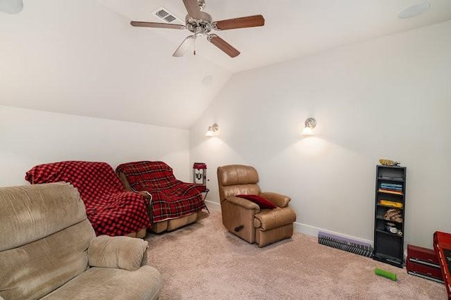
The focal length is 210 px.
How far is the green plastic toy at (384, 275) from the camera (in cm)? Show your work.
Opposite edges: (374, 270), (397, 278)
Real span ≈ 25.3 cm
Apparent span = √((397 - 374)² + (278 - 270)²) = 24 px
Distance = focal length × real span / apparent span = 210 × 25.3 / 24 = 221.4 cm
